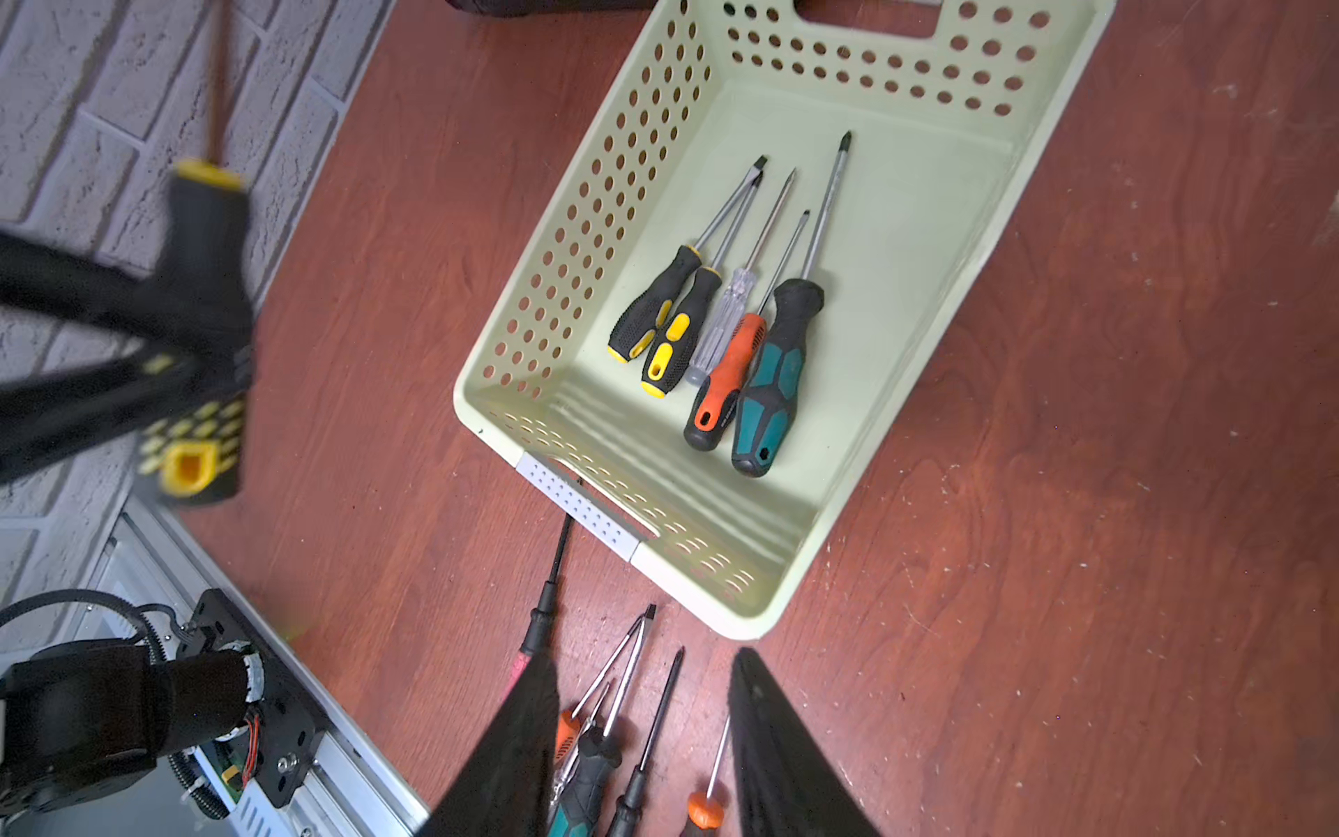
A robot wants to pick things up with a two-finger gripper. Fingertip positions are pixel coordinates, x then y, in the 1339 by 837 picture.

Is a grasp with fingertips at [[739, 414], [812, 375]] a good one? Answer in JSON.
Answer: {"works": false, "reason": "blocked"}

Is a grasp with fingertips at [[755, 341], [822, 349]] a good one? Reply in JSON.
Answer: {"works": true}

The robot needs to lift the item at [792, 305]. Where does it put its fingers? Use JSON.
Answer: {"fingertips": [[735, 376], [819, 392]]}

